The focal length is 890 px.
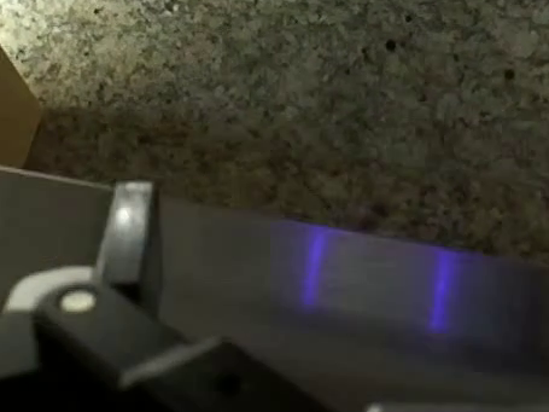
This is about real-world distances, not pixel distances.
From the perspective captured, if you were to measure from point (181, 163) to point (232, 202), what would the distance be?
5.7cm

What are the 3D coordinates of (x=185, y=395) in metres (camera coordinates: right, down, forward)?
(-0.009, 0.019, 0.091)

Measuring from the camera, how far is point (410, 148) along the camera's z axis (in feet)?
2.385

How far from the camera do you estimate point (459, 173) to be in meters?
0.715

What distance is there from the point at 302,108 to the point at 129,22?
184 millimetres

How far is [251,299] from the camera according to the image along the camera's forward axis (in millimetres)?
248

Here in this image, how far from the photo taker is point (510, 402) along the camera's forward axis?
238 millimetres

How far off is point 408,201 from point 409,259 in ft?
1.536

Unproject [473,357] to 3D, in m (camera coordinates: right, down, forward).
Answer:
(0.052, 0.039, 0.238)

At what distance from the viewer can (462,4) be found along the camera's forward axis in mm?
776

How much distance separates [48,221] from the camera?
0.852 feet

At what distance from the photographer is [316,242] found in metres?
0.250

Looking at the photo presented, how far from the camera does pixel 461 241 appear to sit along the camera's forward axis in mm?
692

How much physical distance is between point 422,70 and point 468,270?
1.746 feet

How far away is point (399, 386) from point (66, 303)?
148 millimetres

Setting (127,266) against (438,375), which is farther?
(438,375)

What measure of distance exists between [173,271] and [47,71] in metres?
0.576

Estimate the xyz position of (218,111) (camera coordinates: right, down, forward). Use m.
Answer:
(-0.048, -0.081, 0.753)

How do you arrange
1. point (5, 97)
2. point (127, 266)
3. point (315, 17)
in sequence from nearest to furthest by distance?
point (127, 266), point (5, 97), point (315, 17)

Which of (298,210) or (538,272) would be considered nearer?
(538,272)

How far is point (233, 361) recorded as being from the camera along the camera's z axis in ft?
0.319

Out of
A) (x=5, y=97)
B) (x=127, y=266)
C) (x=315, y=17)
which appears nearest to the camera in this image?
(x=127, y=266)

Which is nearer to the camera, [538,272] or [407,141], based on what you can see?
[538,272]
